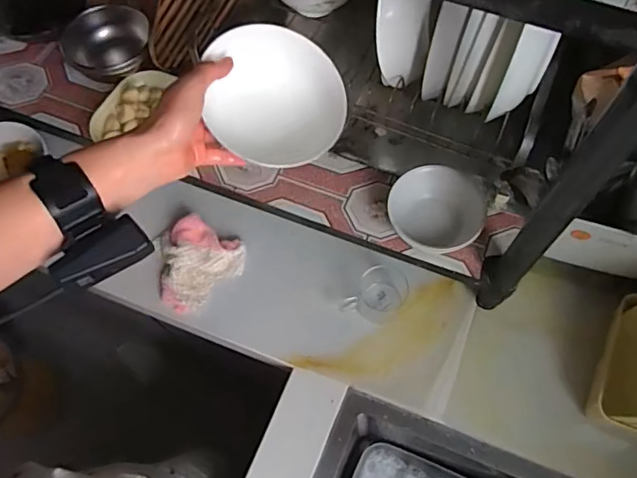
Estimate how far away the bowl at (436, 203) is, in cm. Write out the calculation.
Edges: (386, 207), (487, 207)
Real span ≈ 11.9 cm
Span in the image = 487 − 386 = 101 px
Focal length ≈ 520 px
Depth = focal length × real span / span in the image = 520 × 11.9 / 101 = 61.3 cm
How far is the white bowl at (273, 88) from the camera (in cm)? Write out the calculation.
Edges: (204, 96), (346, 96)
Real span ≈ 14.4 cm
Span in the image = 346 − 204 = 142 px
Depth = focal length × real span / span in the image = 520 × 14.4 / 142 = 52.7 cm
